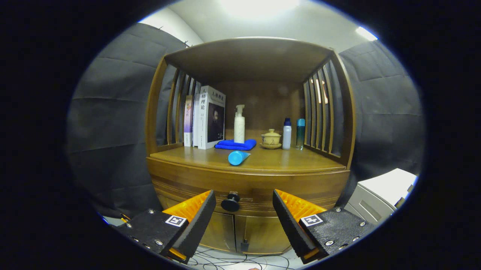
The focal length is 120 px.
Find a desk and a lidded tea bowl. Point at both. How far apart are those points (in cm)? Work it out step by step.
Desk: at (300, 159), depth ≈ 30.9 cm
Lidded tea bowl: at (271, 138), depth ≈ 45.7 cm
Difference in the image plane ≈ 8.5 cm
Depth difference = 45.7 - 30.9 = 14.8 cm
Distance = √(difference in the image plane² + depth difference²) = √(8.5² + 14.8²) = 17.1 cm
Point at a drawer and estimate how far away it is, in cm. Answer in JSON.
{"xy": [248, 187], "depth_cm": 23.7}
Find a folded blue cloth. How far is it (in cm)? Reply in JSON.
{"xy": [236, 144], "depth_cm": 44.9}
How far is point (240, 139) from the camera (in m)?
0.494
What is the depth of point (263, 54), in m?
0.303
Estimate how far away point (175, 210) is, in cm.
8.3
